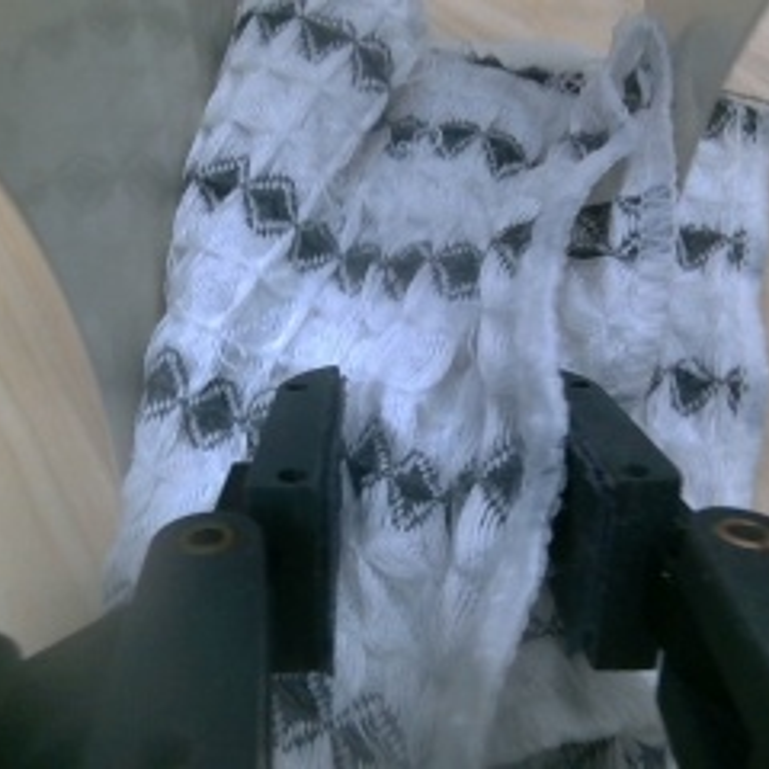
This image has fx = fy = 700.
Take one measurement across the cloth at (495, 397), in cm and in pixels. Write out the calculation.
Real size: about 9.4 cm
Edge pixels: (150, 340), (757, 441)
Size in the image = sqrt((757 - 150)^2 + (441 - 340)^2) = 615 px
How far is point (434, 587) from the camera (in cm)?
9.0
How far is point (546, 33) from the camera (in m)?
0.181
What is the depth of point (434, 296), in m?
0.121
